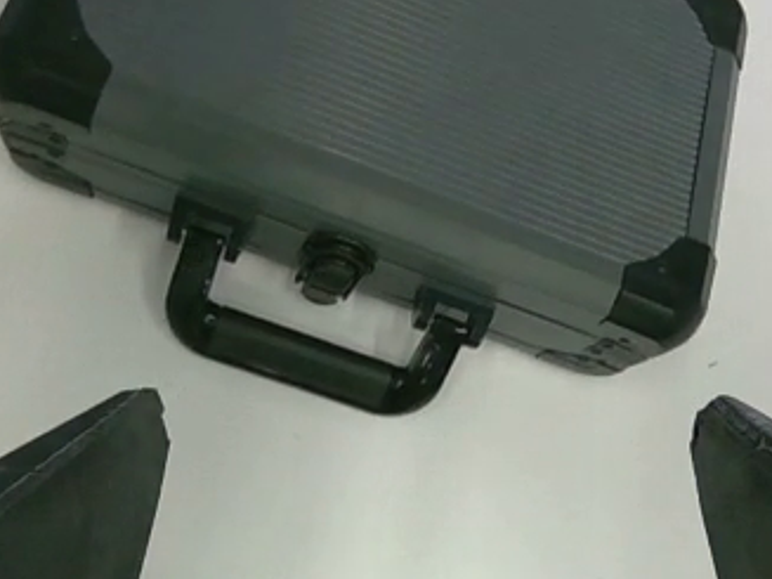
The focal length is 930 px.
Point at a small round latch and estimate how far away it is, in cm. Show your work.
Location: (336, 263)
Endpoints: (301, 260), (359, 280)
Size in pixels = sqrt((359 - 301)^2 + (280 - 260)^2) = 61 px
Physical size: about 2.8 cm
Distance = focal length * physical size / size in pixels = 930 * 2.8 / 61 = 42.7 cm
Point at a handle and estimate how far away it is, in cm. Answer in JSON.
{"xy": [220, 334], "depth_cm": 43.4}
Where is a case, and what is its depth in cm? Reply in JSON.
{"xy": [289, 34], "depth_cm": 40.1}
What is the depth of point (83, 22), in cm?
37.6
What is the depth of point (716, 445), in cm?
13.7
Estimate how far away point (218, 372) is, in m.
0.45
